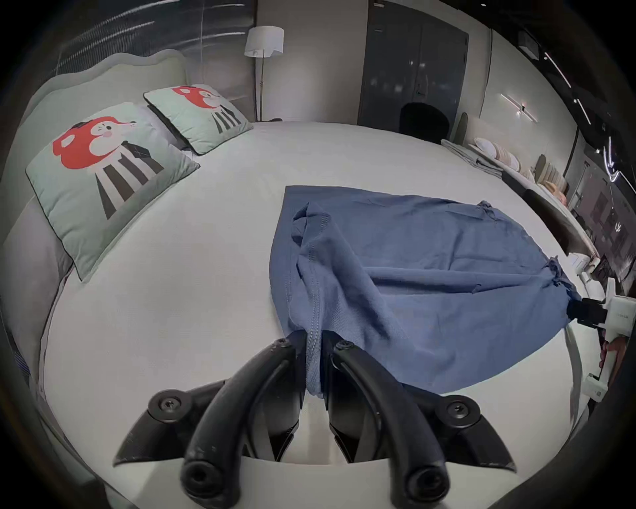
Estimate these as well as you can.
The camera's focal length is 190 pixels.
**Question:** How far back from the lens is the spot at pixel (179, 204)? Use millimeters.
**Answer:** 299 mm

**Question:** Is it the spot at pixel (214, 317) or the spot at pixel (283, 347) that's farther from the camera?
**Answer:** the spot at pixel (214, 317)

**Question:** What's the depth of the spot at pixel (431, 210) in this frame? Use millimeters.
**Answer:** 302 mm

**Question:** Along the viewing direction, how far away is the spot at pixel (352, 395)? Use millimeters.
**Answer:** 62 mm

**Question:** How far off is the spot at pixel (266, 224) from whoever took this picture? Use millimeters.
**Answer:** 261 mm

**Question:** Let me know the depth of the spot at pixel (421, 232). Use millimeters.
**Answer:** 259 mm

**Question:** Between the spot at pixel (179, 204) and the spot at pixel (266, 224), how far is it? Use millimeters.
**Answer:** 210 mm

